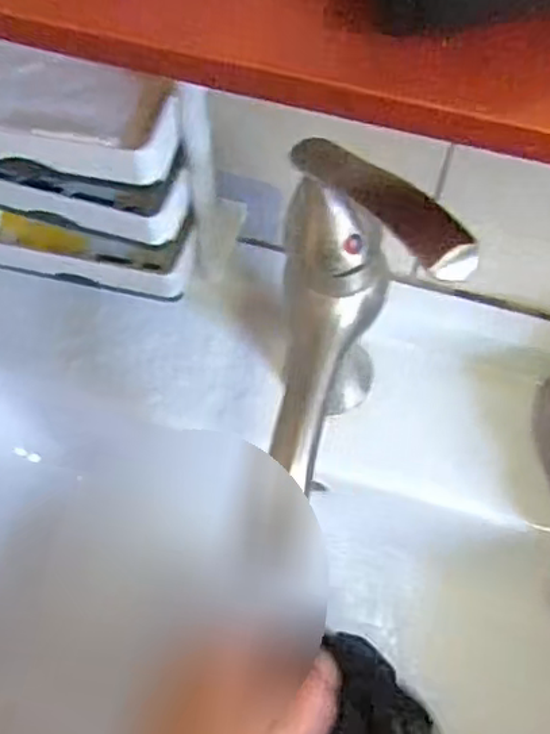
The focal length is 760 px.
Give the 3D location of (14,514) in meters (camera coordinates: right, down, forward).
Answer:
(-0.171, 0.096, 0.489)

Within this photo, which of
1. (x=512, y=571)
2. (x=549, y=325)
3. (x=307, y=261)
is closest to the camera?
(x=307, y=261)

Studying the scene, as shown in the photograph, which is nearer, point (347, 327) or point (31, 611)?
point (347, 327)

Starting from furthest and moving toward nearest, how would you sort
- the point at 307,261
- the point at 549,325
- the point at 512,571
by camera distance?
the point at 512,571, the point at 549,325, the point at 307,261

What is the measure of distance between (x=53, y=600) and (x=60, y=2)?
0.40 metres

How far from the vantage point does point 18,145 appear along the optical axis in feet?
1.09

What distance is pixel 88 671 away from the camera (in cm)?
51.2

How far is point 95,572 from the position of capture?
51.3 centimetres

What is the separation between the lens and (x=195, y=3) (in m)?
0.23

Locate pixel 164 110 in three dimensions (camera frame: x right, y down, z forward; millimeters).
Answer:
(-47, -108, 325)

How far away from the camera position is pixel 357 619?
52.7 centimetres

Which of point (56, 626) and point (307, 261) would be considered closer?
point (307, 261)

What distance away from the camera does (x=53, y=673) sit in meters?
0.50

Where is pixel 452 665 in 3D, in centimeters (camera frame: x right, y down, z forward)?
(11.9, 20.0, 50.2)

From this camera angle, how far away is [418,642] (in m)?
0.51

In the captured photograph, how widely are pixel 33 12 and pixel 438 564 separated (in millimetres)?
422

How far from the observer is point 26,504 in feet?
1.61

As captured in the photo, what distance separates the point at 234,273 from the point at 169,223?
9.2 cm

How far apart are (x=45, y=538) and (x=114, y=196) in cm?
24.2

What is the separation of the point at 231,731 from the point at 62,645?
7.91 inches

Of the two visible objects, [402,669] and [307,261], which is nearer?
[307,261]

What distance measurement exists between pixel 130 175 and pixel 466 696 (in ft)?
1.28

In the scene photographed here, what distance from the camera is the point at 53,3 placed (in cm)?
22.6
